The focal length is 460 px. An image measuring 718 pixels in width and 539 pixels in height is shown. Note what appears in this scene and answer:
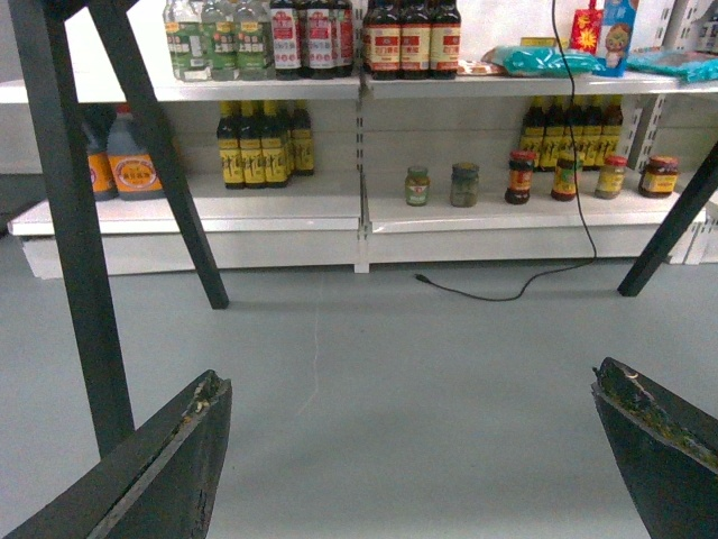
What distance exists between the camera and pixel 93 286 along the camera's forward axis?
0.536 metres

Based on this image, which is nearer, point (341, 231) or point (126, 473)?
point (126, 473)

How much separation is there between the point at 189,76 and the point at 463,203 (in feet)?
2.498

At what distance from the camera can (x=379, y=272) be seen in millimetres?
1277

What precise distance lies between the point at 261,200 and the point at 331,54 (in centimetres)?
42.8

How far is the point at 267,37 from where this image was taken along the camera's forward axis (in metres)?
1.089

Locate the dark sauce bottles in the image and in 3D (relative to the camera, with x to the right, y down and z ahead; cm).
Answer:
[260, 145], at (-30.2, -37.6, 128.5)

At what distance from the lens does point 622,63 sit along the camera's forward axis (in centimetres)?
108.8

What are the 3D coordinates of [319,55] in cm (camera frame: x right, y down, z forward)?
(-11.7, -54.2, 110.3)

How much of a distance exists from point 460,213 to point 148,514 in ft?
3.911

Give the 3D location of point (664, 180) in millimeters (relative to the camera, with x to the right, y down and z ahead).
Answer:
(826, -271, 1249)

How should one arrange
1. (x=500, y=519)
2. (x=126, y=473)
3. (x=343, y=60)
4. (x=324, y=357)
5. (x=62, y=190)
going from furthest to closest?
(x=343, y=60)
(x=324, y=357)
(x=500, y=519)
(x=62, y=190)
(x=126, y=473)

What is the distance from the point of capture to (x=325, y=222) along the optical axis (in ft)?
3.871

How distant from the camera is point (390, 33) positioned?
1.040m

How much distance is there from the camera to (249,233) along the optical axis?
46.66 inches

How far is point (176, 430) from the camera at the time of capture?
0.079 metres

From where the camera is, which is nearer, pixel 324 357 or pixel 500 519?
pixel 500 519

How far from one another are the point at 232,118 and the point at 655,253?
1151 millimetres
